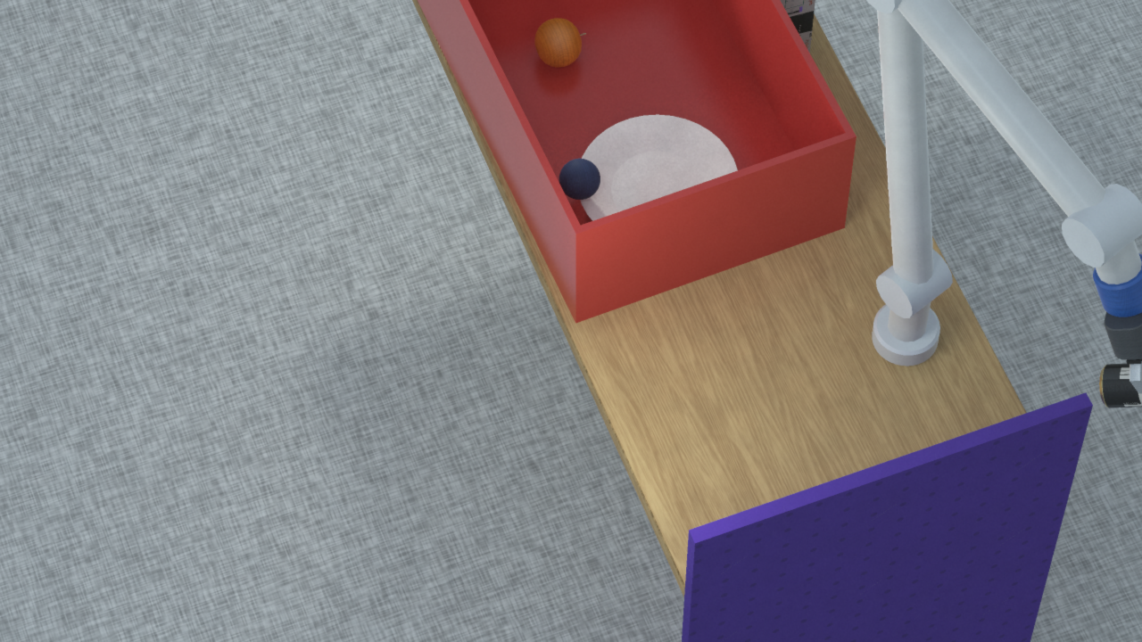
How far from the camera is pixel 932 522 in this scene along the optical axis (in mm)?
4341

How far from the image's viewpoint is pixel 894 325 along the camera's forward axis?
14.624ft

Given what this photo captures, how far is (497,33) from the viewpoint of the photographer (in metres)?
4.782

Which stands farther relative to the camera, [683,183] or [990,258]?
[990,258]

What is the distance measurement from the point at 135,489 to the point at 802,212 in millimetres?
1220

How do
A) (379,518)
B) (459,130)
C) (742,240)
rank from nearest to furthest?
(742,240) < (379,518) < (459,130)

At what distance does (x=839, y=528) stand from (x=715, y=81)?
785 millimetres

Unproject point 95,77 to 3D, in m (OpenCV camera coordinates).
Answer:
(-0.785, -0.403, 5.544)

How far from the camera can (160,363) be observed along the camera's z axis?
525.6 cm

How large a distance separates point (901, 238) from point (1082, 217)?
18.90 inches

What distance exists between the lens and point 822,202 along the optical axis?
4.531 meters

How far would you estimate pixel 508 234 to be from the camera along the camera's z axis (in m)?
5.382

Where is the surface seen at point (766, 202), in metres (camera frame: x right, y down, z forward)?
(0.261, -0.157, 4.472)

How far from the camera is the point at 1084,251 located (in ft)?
12.694

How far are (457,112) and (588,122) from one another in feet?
2.744

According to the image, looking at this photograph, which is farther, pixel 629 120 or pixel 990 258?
pixel 990 258

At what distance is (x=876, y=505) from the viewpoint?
4234 mm

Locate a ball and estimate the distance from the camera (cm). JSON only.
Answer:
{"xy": [580, 178], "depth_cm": 455.9}
